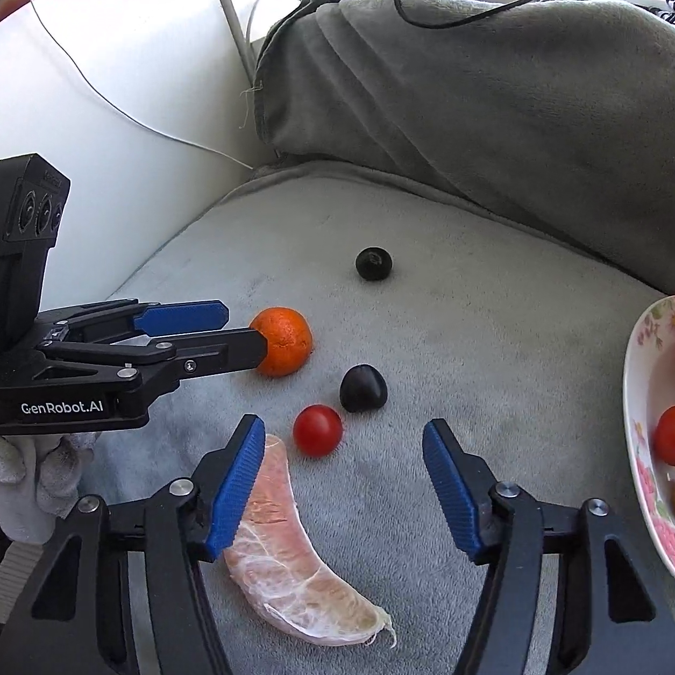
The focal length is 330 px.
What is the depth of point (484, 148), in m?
0.201
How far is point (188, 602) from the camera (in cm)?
4.0
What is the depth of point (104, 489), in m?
0.162
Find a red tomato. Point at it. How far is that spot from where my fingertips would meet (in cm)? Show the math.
Where the fingertips would meet: at (342, 430), depth ≈ 12.9 cm
Red tomato: at (318, 430), depth ≈ 14.9 cm
Forward = object depth - fingertip depth = 14.9 - 12.9 = 2.0 cm
Right of the fingertips ≈ -1.1 cm
Down from the fingertips ≈ 0.5 cm
Straight-line distance = √(forward² + right² + down²) = √(2.0² + (-1.1)² + 0.5²) = 2.3 cm
